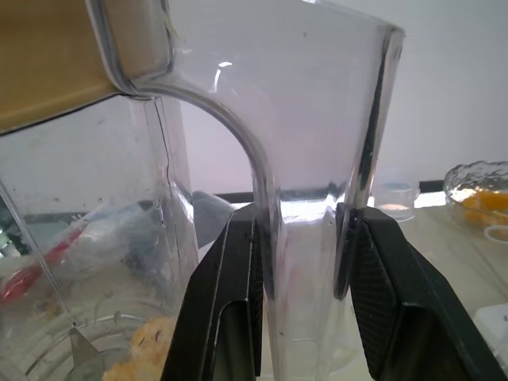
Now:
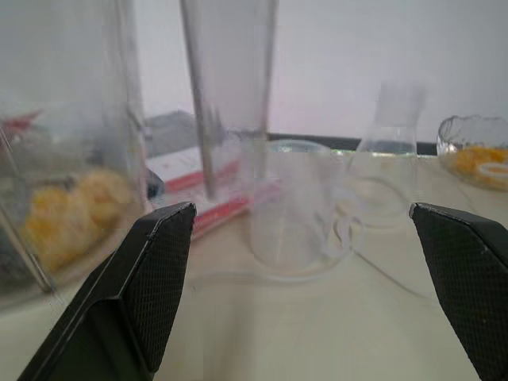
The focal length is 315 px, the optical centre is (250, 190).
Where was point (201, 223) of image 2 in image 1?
hidden
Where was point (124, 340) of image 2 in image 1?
on the gripper
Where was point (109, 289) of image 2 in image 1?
on the gripper
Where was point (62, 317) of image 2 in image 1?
on the gripper
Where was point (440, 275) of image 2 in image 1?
on the gripper
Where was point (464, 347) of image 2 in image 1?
on the gripper
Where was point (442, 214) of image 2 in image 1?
on the gripper
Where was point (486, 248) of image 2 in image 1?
on the gripper
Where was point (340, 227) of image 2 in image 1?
hidden
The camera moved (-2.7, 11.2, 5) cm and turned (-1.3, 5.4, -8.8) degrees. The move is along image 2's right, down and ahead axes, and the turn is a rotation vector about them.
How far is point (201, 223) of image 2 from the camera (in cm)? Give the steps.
In image 1: hidden, so can't triangulate
Depth by eye ≈ 33.4 cm
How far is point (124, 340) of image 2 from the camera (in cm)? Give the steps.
In image 1: it moves with the camera, so can't triangulate
Depth by eye ≈ 6.0 cm
